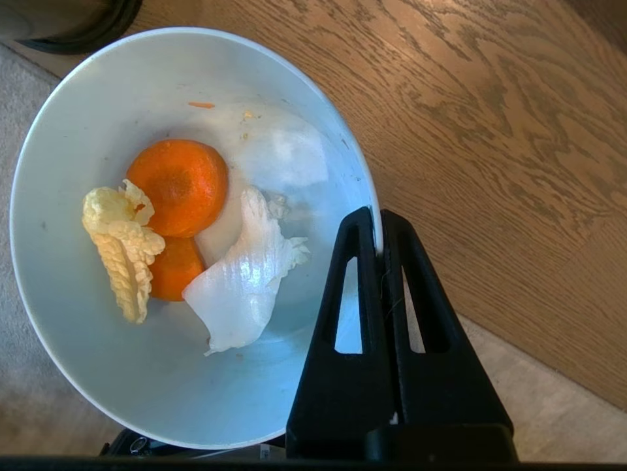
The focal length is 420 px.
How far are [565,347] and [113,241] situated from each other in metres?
0.803

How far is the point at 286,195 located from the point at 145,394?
83 mm

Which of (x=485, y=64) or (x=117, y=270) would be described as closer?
(x=117, y=270)

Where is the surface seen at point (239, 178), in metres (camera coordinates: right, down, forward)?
(-0.028, -0.022, 0.162)

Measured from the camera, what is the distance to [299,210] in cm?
15.7

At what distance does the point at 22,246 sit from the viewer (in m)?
0.137

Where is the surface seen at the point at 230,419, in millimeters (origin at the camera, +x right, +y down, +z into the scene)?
(-25, 57, 130)

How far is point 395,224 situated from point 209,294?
0.079m

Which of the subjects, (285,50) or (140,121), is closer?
(140,121)

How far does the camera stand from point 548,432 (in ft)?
2.661

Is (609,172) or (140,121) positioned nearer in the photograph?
(140,121)

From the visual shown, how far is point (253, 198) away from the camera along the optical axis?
0.153 meters

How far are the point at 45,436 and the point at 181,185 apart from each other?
956 millimetres

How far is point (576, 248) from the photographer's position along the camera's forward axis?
25.13 inches

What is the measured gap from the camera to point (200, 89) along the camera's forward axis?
144 millimetres

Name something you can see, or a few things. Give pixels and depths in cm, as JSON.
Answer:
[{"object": "dish", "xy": [117, 366], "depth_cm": 14.6}, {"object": "scraps", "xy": [183, 236], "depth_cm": 16.4}]

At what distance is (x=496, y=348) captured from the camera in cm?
72.7

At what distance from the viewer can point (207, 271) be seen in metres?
0.159
